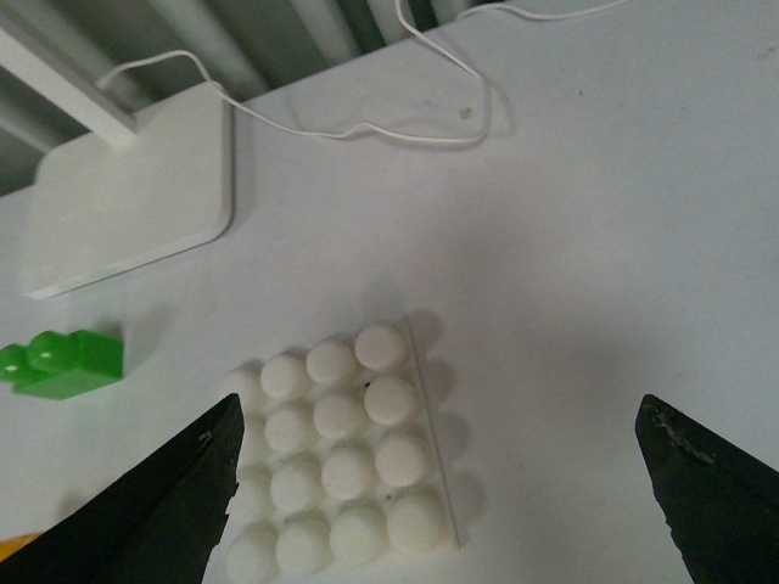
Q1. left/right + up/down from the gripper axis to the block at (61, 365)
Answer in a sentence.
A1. Move the gripper 0.228 m to the left and 0.130 m down.

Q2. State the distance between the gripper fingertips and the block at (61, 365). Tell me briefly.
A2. Close to 0.318 m.

